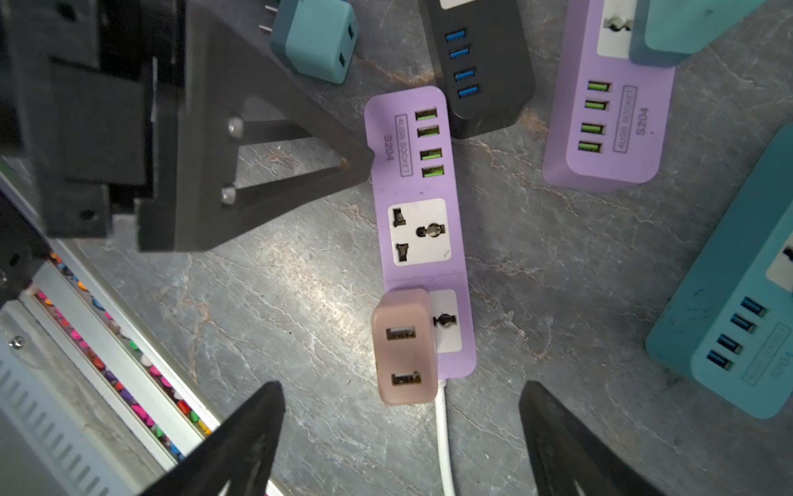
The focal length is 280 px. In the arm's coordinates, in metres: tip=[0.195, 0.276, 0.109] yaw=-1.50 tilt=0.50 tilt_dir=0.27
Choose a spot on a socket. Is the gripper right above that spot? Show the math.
Socket: pixel (720, 335)
Spot straight below the gripper: (405, 355)
Error right in the image ≈ 0.167 m
Error up in the image ≈ 0.002 m
Image right, in the arm's axes = (cos(yaw), sin(yaw)) = (cos(-1.50), sin(-1.50)) = (0.071, -0.997)
Image up, in the arm's axes = (-sin(yaw), cos(yaw)) = (0.997, 0.071)
Move = error right × image right + error up × image up = 0.167 × (0.071, -0.997) + 0.002 × (0.997, 0.071) = (0.014, -0.166) m
Target = tip + move = (0.195, 0.276) + (0.014, -0.166) = (0.209, 0.110) m
Length of the move = √(0.014² + (-0.166)²) = 0.167 m
Lined up (within 0.02 m)? 0.167 ≥ 0.02, so no
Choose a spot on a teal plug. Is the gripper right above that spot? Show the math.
Teal plug: pixel (312, 32)
Spot straight below the gripper: (405, 355)
Error right in the image ≈ -0.059 m
Error up in the image ≈ 0.173 m
Image right, in the arm's axes = (cos(yaw), sin(yaw)) = (cos(-1.50), sin(-1.50)) = (0.071, -0.997)
Image up, in the arm's axes = (-sin(yaw), cos(yaw)) = (0.997, 0.071)
Move = error right × image right + error up × image up = -0.059 × (0.071, -0.997) + 0.173 × (0.997, 0.071) = (0.168, 0.071) m
Target = tip + move = (0.195, 0.276) + (0.168, 0.071) = (0.363, 0.347) m
Length of the move = √(0.168² + 0.071²) = 0.182 m
Lined up (within 0.02 m)? 0.182 ≥ 0.02, so no
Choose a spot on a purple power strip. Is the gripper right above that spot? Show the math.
Purple power strip: pixel (414, 184)
Spot straight below the gripper: (405, 355)
Error right in the image ≈ 0.004 m
Error up in the image ≈ 0.081 m
Image right, in the arm's axes = (cos(yaw), sin(yaw)) = (cos(-1.50), sin(-1.50)) = (0.071, -0.997)
Image up, in the arm's axes = (-sin(yaw), cos(yaw)) = (0.997, 0.071)
Move = error right × image right + error up × image up = 0.004 × (0.071, -0.997) + 0.081 × (0.997, 0.071) = (0.081, 0.002) m
Target = tip + move = (0.195, 0.276) + (0.081, 0.002) = (0.276, 0.278) m
Length of the move = √(0.081² + 0.002²) = 0.081 m
Lined up (within 0.02 m)? 0.081 ≥ 0.02, so no
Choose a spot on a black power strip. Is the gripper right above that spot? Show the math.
Black power strip: pixel (475, 32)
Spot straight below the gripper: (405, 355)
Error right in the image ≈ 0.039 m
Error up in the image ≈ 0.162 m
Image right, in the arm's axes = (cos(yaw), sin(yaw)) = (cos(-1.50), sin(-1.50)) = (0.071, -0.997)
Image up, in the arm's axes = (-sin(yaw), cos(yaw)) = (0.997, 0.071)
Move = error right × image right + error up × image up = 0.039 × (0.071, -0.997) + 0.162 × (0.997, 0.071) = (0.164, -0.027) m
Target = tip + move = (0.195, 0.276) + (0.164, -0.027) = (0.359, 0.249) m
Length of the move = √(0.164² + (-0.027)²) = 0.166 m
Lined up (within 0.02 m)? 0.166 ≥ 0.02, so no
